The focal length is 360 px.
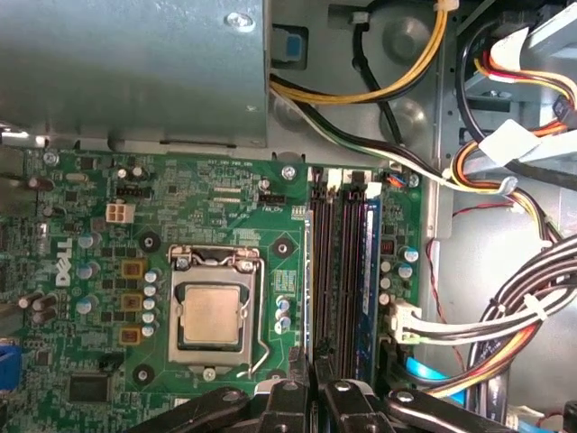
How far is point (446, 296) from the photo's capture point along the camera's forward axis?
22.8 centimetres

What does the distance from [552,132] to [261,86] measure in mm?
122

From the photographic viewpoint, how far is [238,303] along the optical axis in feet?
0.66

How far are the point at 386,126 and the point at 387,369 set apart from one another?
141 millimetres

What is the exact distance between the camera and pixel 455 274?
228 millimetres

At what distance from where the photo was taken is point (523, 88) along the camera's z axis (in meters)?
0.20

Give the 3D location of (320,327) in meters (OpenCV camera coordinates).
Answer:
(0.019, 0.060, 0.203)

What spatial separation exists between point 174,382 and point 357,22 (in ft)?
0.78

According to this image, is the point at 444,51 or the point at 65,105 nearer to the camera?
the point at 65,105

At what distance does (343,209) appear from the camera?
0.20 m

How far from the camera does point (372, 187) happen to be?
0.616 feet

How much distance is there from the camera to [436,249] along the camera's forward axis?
226mm

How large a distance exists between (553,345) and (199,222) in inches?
9.67

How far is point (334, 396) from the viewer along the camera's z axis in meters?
0.10

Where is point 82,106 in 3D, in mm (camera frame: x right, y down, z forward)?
(-85, -48, 147)

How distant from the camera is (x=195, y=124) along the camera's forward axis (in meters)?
0.17

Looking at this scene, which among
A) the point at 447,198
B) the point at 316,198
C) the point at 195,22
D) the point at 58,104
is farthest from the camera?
the point at 447,198

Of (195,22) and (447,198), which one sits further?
(447,198)

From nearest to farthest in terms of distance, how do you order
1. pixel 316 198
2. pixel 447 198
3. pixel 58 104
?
pixel 58 104 → pixel 316 198 → pixel 447 198

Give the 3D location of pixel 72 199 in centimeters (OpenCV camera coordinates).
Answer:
(-12.0, -1.2, 19.8)

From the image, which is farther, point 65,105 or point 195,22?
point 65,105

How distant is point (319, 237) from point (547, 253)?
0.11 m

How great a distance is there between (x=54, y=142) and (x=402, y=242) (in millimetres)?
211
